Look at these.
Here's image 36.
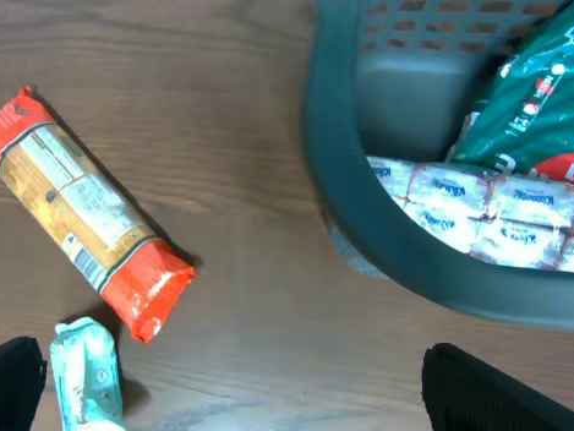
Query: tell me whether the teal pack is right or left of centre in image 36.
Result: right
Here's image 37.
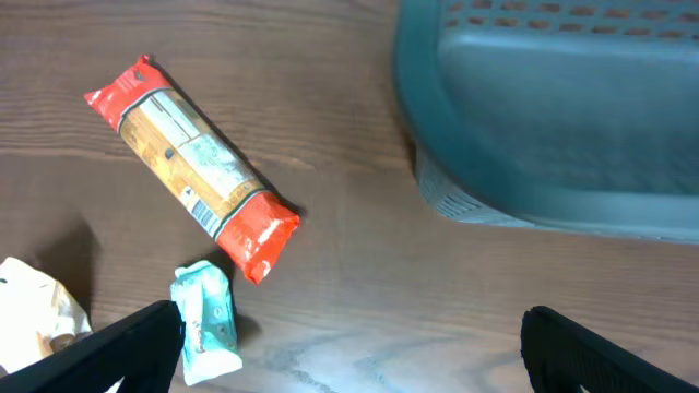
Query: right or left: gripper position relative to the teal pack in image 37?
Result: right
